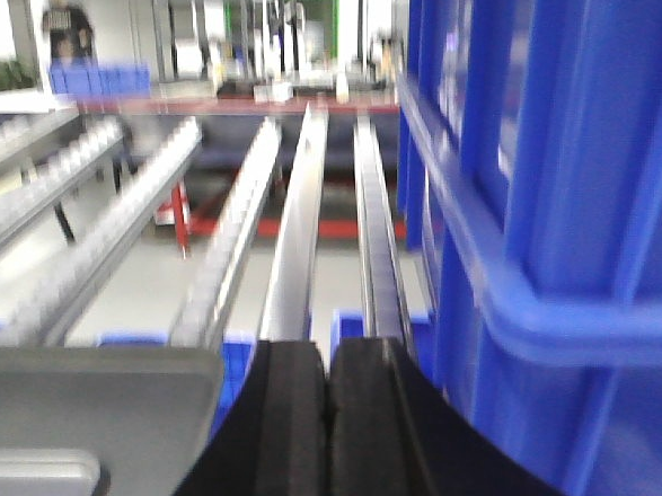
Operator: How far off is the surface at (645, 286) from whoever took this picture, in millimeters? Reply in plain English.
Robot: Relative to the camera, the surface at (645, 286) sits at a depth of 218 millimeters.
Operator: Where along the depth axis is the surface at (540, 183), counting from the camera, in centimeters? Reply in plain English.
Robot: The distance from the camera to the surface at (540, 183) is 22.5 centimeters.
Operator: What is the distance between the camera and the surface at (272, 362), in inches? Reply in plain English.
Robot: The surface at (272, 362) lies at roughly 3.6 inches from the camera.
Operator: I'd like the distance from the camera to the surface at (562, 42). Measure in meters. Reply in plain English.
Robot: The surface at (562, 42) has a depth from the camera of 0.203 meters.
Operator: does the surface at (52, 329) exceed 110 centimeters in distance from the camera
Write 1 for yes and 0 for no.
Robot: 0
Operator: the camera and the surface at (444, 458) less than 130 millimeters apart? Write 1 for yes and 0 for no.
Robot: 1
